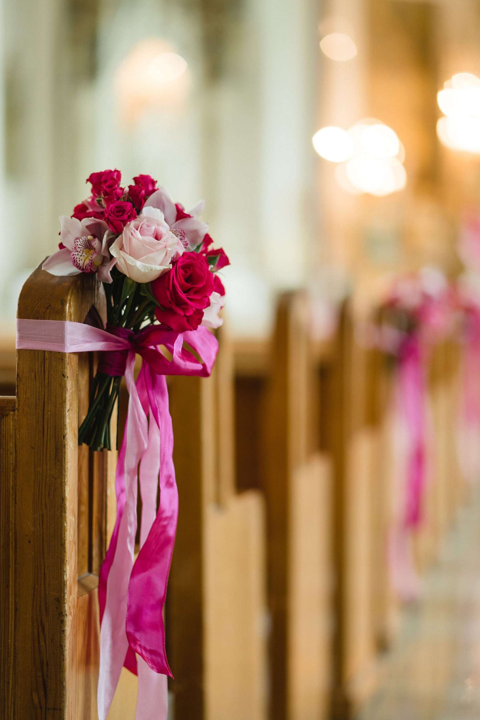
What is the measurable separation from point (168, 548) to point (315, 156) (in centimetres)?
1216

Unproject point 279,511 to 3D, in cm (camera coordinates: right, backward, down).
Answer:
(10, -432, 37)

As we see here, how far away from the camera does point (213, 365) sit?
3.26 metres

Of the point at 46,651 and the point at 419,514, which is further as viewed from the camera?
the point at 419,514

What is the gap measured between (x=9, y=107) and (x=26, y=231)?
0.78 meters

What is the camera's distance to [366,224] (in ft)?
53.6

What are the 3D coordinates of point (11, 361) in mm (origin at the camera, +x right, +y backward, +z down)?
(-647, -4970, 5)

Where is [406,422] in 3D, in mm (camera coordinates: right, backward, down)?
(669, -7067, 250)

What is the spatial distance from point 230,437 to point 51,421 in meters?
1.18

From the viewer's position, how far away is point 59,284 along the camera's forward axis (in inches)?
90.5

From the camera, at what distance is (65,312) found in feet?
7.41

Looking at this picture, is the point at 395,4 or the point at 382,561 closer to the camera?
the point at 382,561

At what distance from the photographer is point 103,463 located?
8.48 ft

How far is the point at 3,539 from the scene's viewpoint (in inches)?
92.2

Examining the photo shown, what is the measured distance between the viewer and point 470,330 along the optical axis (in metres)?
11.6

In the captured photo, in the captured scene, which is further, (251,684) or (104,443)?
(251,684)

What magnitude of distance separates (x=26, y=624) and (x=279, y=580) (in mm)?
2047

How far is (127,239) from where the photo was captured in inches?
88.7

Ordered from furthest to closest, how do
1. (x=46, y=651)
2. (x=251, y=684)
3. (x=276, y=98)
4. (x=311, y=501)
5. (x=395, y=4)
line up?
(x=395, y=4), (x=276, y=98), (x=311, y=501), (x=251, y=684), (x=46, y=651)

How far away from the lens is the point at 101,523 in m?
2.63

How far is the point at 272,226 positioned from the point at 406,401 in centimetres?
688

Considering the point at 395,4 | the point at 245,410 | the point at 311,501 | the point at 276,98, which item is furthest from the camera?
the point at 395,4

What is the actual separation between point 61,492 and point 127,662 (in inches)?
15.0
